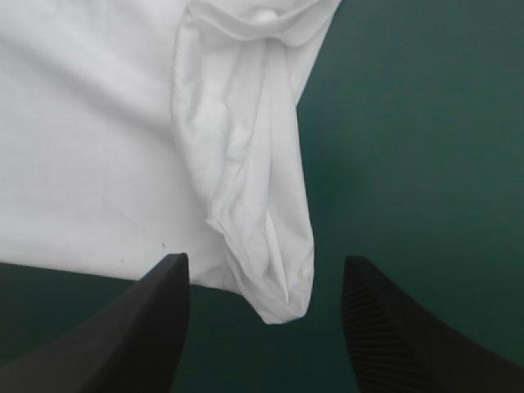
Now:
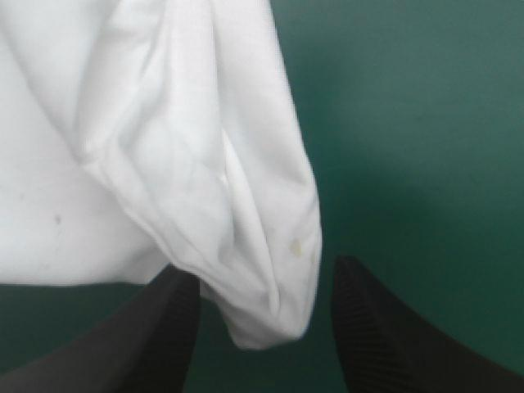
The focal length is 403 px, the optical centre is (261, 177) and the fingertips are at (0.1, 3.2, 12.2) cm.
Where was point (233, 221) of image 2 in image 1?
[269, 257]
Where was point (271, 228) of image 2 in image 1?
[287, 262]
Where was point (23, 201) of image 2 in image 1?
[144, 233]
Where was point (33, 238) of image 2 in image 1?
[146, 254]
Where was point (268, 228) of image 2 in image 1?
[286, 262]
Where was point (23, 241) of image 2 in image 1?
[140, 255]
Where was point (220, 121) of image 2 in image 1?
[267, 203]
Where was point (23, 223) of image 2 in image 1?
[141, 245]
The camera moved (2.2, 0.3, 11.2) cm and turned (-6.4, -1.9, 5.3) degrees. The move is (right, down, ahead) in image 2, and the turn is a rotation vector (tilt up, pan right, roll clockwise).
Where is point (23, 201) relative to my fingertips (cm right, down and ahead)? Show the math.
Match in image 1: (144, 233)
Lens distortion: small
With the camera's turn undone = (144, 233) rotated by (6.4, 1.9, -5.3) degrees = (163, 197)
Shift in x = 163 - 23 = 140 px
Pixels from centre = 163 - 261 = -98 px
Depth = (focal length · move right - pixels from centre · move ahead) / shift = (403 · 2.2 - (-98) · 11.2) / 140 = (886.6 - (-1097.6)) / 140 = 1984.2 / 140 = 14.2 cm
Right of the camera = (x - centre x) · depth / focal length = (23 - 261) · 14.2 / 403 = -8.4 cm
Down from the camera = (y - centre y) · depth / focal length = (201 - 177) · 14.2 / 403 = 0.8 cm
From the fingertips = (right, down, depth) - fingertips = (-8.4, 0.8, 14.2) - (0.1, 3.2, 12.2) = (-8.5, -2.4, 2.0) cm
Between the fingers? no
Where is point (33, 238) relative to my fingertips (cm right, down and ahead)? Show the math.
Match in image 1: (146, 254)
Lens distortion: small
With the camera's turn undone = (146, 254) rotated by (6.4, 1.9, -5.3) degrees = (167, 217)
Shift in x = 167 - 33 = 134 px
Pixels from centre = 167 - 261 = -94 px
Depth = (focal length · move right - pixels from centre · move ahead) / shift = (403 · 2.2 - (-94) · 11.2) / 134 = (886.6 - (-1052.8)) / 134 = 1939.4 / 134 = 14.5 cm
Right of the camera = (x - centre x) · depth / focal length = (33 - 261) · 14.5 / 403 = -8.2 cm
Down from the camera = (y - centre y) · depth / focal length = (238 - 177) · 14.5 / 403 = 2.2 cm
From the fingertips = (right, down, depth) - fingertips = (-8.2, 2.2, 14.5) - (0.1, 3.2, 12.2) = (-8.3, -1.0, 2.3) cm
Between the fingers? no
